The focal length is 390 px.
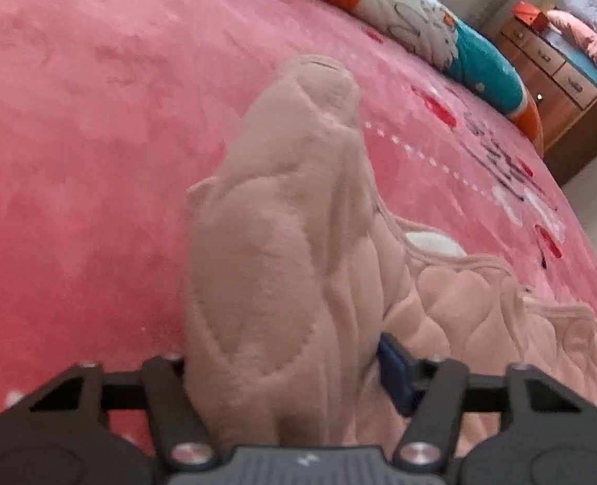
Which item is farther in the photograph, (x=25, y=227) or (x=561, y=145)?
(x=561, y=145)

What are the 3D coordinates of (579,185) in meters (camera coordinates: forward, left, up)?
(1.415, -1.273, 0.268)

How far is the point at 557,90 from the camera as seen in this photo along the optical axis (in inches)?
52.00

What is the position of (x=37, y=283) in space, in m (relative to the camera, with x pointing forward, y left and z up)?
(0.144, 0.117, -0.017)

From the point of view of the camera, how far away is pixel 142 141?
8.62 inches

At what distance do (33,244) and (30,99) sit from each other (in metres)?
0.109

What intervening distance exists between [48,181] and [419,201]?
0.290 metres

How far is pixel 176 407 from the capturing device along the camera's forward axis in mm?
76

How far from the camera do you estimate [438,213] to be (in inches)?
13.39

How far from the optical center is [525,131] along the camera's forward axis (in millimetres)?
875

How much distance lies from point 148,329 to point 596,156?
6.201ft

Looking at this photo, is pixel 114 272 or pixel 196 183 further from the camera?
pixel 196 183

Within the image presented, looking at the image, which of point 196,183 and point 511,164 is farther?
point 511,164

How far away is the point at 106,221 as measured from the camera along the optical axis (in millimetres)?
179

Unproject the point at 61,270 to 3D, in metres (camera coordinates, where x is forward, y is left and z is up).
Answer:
(0.154, 0.109, -0.012)

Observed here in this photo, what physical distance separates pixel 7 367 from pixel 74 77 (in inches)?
7.68

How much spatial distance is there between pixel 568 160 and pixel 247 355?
1803 millimetres

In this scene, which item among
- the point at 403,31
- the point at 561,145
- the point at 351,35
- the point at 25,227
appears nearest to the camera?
the point at 25,227

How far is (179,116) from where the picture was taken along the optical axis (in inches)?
9.71

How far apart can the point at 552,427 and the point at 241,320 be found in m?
0.072

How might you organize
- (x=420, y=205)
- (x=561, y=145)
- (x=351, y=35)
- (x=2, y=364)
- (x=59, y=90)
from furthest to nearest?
(x=561, y=145), (x=351, y=35), (x=420, y=205), (x=59, y=90), (x=2, y=364)

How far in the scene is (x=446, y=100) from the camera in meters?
0.593

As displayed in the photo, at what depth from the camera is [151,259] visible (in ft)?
0.594
